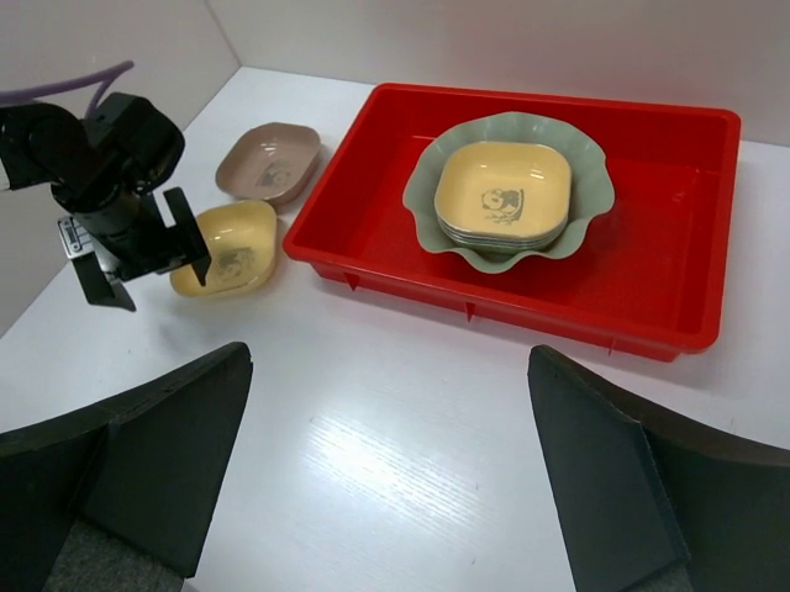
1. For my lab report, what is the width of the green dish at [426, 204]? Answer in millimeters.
214mm.
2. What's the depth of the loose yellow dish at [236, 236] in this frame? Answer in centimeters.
66.7cm.
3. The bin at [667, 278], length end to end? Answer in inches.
17.0in.
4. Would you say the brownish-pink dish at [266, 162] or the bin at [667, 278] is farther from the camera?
The brownish-pink dish.
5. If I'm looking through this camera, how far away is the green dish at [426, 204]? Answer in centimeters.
55.5cm.
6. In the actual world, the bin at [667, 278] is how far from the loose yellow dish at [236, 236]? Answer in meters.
0.537m.
